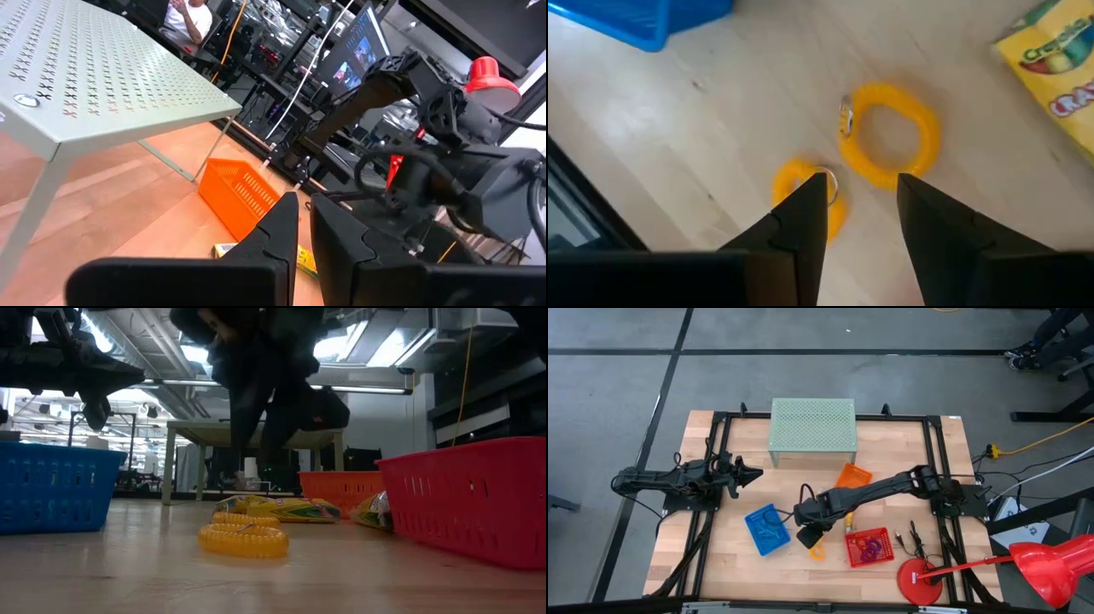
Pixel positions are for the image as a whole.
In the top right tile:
<question>Describe the move, relative to the hand, that would put the fingertips at the yellow Crayola crayon box located at (1086, 78).
(A) 7.7 centimeters right, 3.6 centimeters up and 1.3 centimeters forward (B) 7.7 centimeters left, 3.6 centimeters up and 1.3 centimeters forward (C) 7.7 centimeters right, 3.6 centimeters down and 1.3 centimeters forward (D) 7.7 centimeters left, 3.6 centimeters down and 1.3 centimeters forward</question>
<answer>A</answer>
